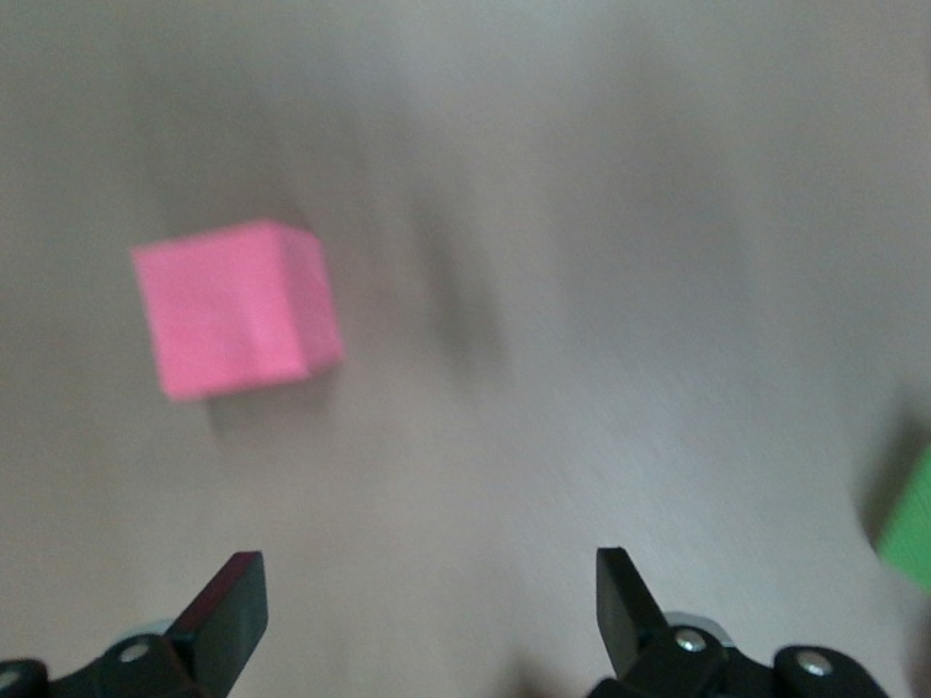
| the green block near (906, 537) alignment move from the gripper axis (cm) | 22.0 right, 4.0 down |
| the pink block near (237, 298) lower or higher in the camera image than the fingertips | higher |
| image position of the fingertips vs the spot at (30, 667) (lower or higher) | higher |
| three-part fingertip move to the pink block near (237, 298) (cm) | 7.8 left, 7.3 up, 6.4 forward |
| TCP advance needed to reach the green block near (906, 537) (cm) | 9.5 |
